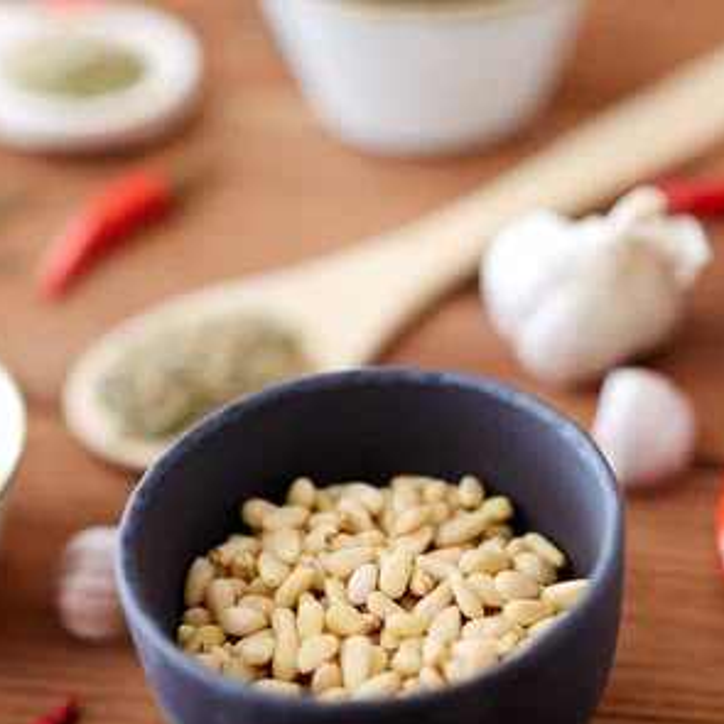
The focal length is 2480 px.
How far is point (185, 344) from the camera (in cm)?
64.7
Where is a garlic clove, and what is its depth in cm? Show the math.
Pixel: (644, 428)
Edges: (627, 369), (661, 484)
Span in the image = √((661 - 627)² + (484 - 369)²) = 120 px
Physical span ≈ 2.9 cm
Depth = focal length · physical span / span in the image = 2480 · 2.9 / 120 = 59.9 cm
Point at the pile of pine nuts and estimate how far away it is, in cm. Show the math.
Pixel: (374, 590)
Edges: (182, 614), (580, 580)
Span in the image = √((580 - 182)² + (614 - 580)²) = 399 px
Physical span ≈ 8.6 cm
Depth = focal length · physical span / span in the image = 2480 · 8.6 / 399 = 53.5 cm
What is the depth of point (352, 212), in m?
0.714
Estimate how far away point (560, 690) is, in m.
0.492
